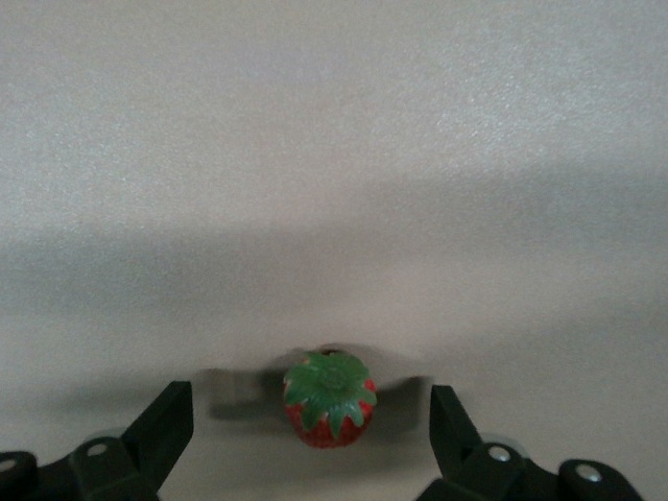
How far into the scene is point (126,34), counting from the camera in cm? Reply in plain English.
13.3 cm from the camera.
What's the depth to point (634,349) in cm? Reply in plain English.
I'd say 15.1 cm.
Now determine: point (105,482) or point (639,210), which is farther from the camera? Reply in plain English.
I'd go with point (639,210).
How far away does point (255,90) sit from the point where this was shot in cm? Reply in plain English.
It's about 13.6 cm away.
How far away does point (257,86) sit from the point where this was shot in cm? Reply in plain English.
The camera is 13.6 cm from point (257,86).
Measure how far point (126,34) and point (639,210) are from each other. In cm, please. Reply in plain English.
Around 18.6 cm.
